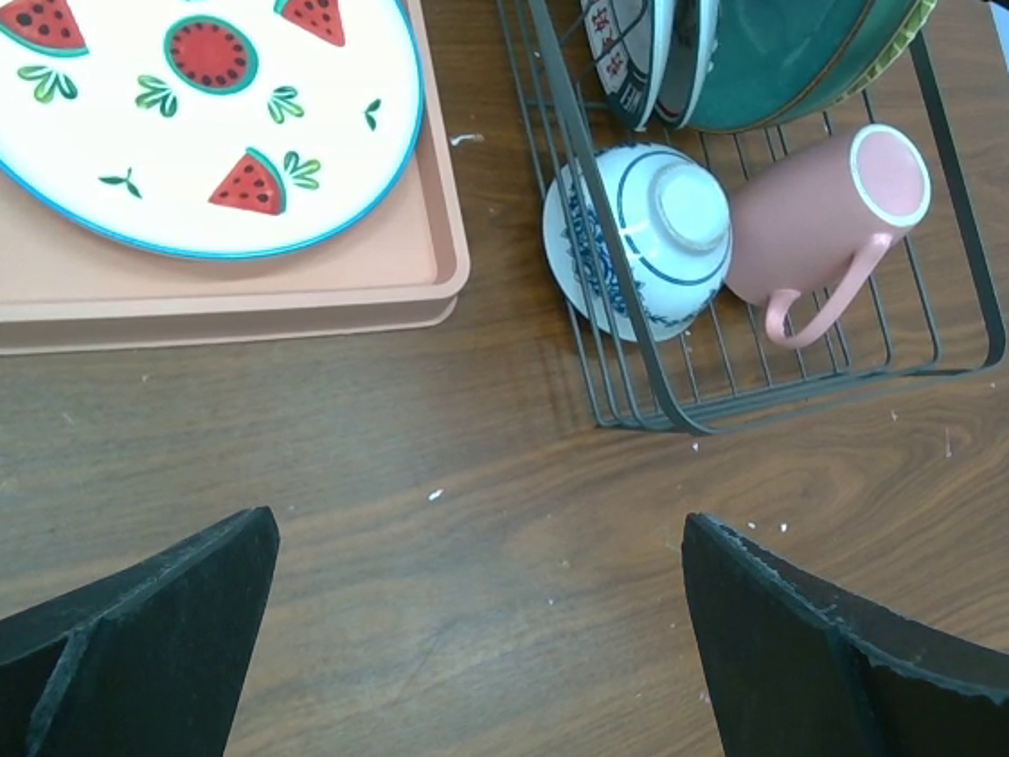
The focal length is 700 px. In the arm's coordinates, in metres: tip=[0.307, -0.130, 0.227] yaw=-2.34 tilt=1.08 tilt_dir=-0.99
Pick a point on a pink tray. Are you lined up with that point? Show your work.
Pink tray: pixel (22, 283)
Spot straight below the gripper: (326, 536)
Offset right in the picture ≈ -0.136 m
Offset up in the picture ≈ 0.103 m
Picture right, in the arm's axes = (cos(yaw), sin(yaw)) = (cos(-2.34), sin(-2.34)) = (-0.696, -0.718)
Picture up, in the arm's axes = (-sin(yaw), cos(yaw)) = (0.718, -0.696)
Move = offset right × picture right + offset up × picture up = -0.136 × (-0.696, -0.718) + 0.103 × (0.718, -0.696) = (0.169, 0.026) m
New position = tip + move = (0.307, -0.130) + (0.169, 0.026) = (0.476, -0.104) m
Distance to move = √(0.169² + 0.026²) = 0.171 m
Lined up (within 0.02 m)? 0.171 ≥ 0.02, so no
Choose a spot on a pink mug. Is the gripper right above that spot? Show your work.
Pink mug: pixel (821, 216)
Spot straight below the gripper: (326, 536)
Offset right in the picture ≈ 0.228 m
Offset up in the picture ≈ 0.167 m
Picture right, in the arm's axes = (cos(yaw), sin(yaw)) = (cos(-2.34), sin(-2.34)) = (-0.696, -0.718)
Picture up, in the arm's axes = (-sin(yaw), cos(yaw)) = (0.718, -0.696)
Move = offset right × picture right + offset up × picture up = 0.228 × (-0.696, -0.718) + 0.167 × (0.718, -0.696) = (-0.039, -0.280) m
New position = tip + move = (0.307, -0.130) + (-0.039, -0.280) = (0.268, -0.410) m
Distance to move = √((-0.039)² + (-0.280)²) = 0.283 m
Lined up (within 0.02 m)? 0.283 ≥ 0.02, so no
